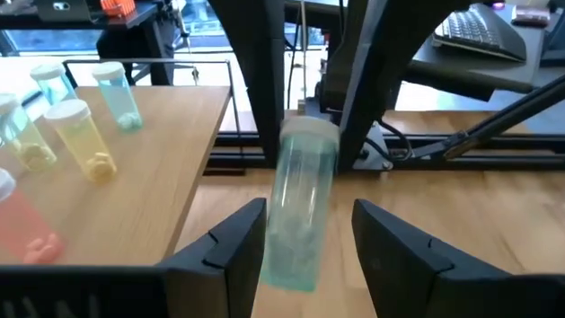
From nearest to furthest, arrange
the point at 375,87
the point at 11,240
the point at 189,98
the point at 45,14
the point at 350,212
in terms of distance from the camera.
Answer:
the point at 375,87
the point at 11,240
the point at 189,98
the point at 350,212
the point at 45,14

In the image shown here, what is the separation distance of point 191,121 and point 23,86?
3.057 meters

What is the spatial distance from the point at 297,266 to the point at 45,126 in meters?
0.296

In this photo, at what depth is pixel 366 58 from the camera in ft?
0.339

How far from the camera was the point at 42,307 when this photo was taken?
0.119 feet

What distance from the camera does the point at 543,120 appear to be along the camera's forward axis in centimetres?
53.4

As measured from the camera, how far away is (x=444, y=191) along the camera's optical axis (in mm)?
419

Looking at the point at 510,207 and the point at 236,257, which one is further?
the point at 510,207

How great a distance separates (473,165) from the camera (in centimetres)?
44.7

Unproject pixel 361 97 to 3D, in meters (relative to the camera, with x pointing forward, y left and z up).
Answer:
(0.111, -0.030, 0.023)

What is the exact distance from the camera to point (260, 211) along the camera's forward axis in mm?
89

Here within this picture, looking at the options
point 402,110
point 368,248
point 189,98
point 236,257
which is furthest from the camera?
point 402,110

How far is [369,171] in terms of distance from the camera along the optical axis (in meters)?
0.429

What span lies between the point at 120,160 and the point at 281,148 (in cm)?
19.3

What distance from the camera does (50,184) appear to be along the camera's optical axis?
0.232 metres

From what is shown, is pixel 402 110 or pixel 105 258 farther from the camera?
pixel 402 110

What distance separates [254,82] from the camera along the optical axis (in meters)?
0.115

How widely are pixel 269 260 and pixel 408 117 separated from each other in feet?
1.745

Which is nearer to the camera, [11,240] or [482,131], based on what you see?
[11,240]

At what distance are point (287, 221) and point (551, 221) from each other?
0.441 m

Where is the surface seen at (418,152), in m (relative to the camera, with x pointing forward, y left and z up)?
(0.445, -0.209, 0.010)

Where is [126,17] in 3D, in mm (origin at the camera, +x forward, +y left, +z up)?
(1477, 794, 719)

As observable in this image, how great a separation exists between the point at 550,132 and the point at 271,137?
23.20 inches
